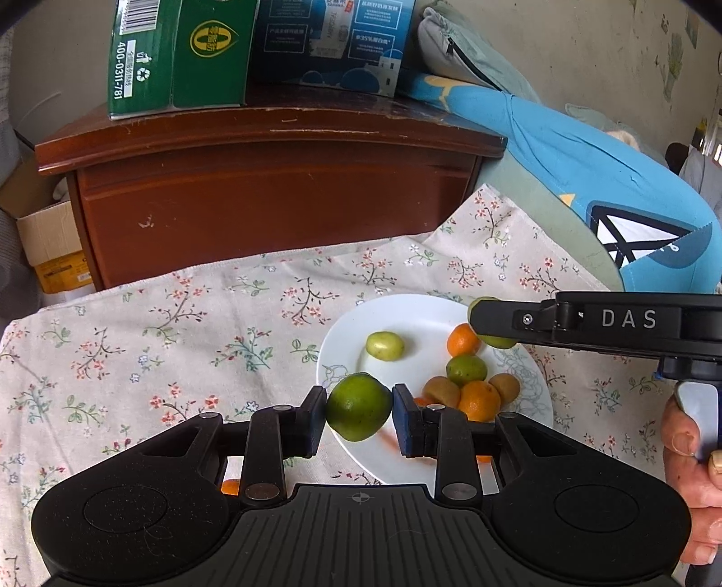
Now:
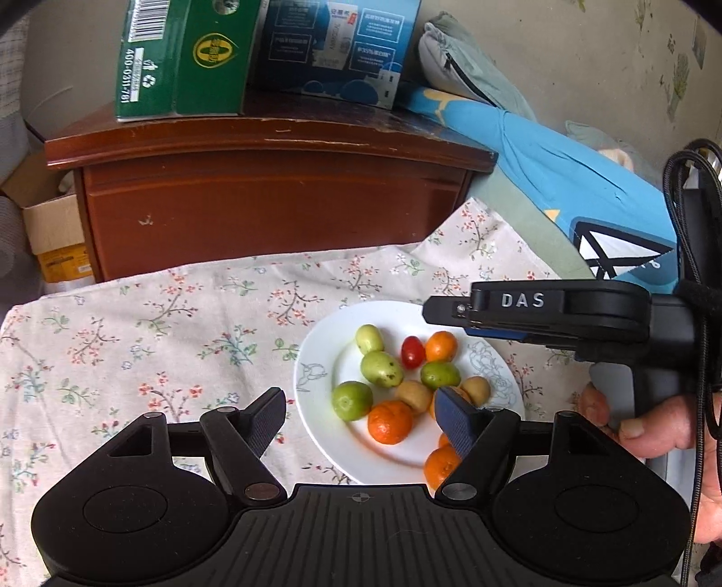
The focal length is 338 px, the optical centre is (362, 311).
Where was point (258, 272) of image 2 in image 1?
[268, 270]
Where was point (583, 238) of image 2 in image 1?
[600, 222]
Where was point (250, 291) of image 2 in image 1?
[262, 291]
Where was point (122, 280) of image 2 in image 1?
[125, 286]
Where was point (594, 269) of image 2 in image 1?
[613, 253]
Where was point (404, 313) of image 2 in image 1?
[425, 306]
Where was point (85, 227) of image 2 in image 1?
[82, 233]
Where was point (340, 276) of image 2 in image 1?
[353, 270]
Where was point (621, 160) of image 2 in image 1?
[628, 142]
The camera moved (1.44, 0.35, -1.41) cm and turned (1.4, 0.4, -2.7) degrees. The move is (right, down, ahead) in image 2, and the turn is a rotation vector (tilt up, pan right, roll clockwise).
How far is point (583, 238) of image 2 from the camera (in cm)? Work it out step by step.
In image 1: (600, 222)
Lens distortion: too large to triangulate
Depth ≈ 28.7 cm
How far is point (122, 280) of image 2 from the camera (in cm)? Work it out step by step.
In image 1: (125, 286)
Lens distortion: too large to triangulate
Depth ≈ 28.6 cm
